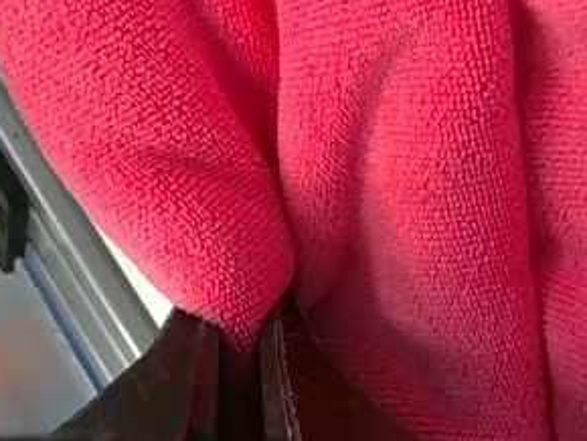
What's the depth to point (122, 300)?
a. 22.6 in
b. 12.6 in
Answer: b.
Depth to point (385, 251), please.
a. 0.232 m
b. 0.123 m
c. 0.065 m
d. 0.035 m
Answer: b.
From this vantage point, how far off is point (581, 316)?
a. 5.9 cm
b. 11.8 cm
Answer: b.
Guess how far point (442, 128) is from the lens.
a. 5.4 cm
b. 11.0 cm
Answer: b.
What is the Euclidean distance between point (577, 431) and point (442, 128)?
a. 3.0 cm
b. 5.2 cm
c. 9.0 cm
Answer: b.
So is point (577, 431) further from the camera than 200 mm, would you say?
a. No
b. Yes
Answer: a.
